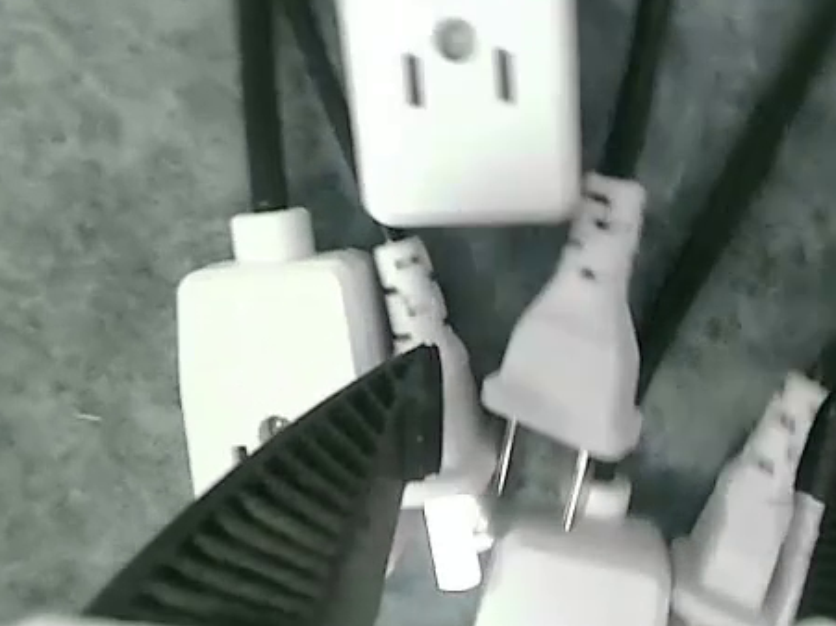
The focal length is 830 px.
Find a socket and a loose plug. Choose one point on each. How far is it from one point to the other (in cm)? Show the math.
Socket: at (557, 621), depth ~ 12.7 cm
Loose plug: at (566, 356), depth ~ 12.2 cm
Difference in the image plane ~ 4.1 cm
Depth difference = 12.7 - 12.2 = 0.5 cm
Distance = sqrt(difference in the image plane**2 + depth difference**2) = sqrt(4.1**2 + 0.5**2) = 4.1 cm
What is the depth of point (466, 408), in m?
0.133
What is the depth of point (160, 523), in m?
0.148
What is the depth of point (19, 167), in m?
0.137
